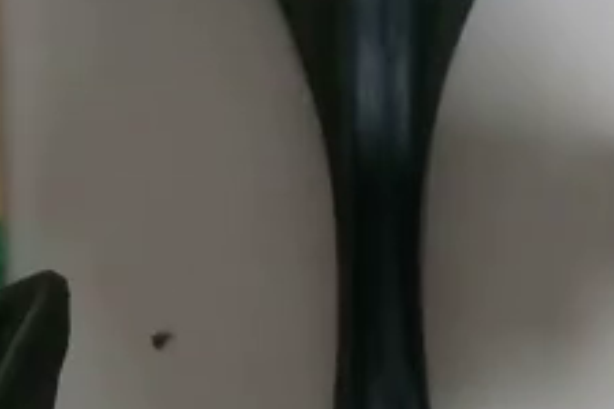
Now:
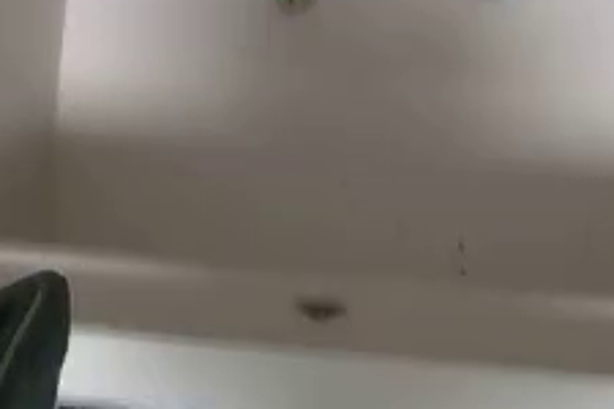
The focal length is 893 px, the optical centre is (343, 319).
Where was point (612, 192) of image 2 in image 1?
out of view
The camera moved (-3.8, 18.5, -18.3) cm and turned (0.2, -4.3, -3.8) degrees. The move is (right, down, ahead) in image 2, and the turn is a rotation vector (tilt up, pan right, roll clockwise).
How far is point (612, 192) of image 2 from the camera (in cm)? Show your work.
In image 1: out of view, so can't triangulate
Depth ≈ 37.6 cm
